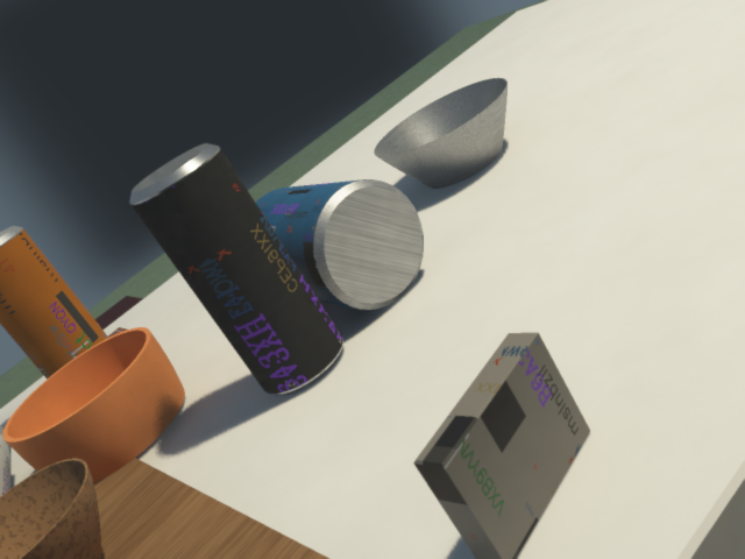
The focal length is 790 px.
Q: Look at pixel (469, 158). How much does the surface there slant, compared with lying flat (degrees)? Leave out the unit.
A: 60
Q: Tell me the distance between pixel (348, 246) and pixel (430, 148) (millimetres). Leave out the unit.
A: 142
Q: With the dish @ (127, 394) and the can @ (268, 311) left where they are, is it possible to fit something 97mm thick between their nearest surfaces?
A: No.
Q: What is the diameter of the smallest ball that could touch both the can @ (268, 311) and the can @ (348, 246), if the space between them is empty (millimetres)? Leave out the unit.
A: 5
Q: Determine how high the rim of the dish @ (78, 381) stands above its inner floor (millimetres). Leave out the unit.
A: 40
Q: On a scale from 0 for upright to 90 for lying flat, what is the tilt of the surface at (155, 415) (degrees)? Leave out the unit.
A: 9
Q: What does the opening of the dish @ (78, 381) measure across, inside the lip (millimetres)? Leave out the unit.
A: 98
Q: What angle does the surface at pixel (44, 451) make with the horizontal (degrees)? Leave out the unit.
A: 87
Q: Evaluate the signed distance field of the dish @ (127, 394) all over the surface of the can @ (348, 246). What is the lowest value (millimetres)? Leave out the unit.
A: 72
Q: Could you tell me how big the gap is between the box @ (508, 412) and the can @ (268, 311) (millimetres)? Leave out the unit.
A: 163
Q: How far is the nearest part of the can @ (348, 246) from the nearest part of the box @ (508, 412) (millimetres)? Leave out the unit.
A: 173
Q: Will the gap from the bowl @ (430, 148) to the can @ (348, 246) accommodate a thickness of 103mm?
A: No.
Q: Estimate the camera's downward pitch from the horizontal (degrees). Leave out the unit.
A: 21
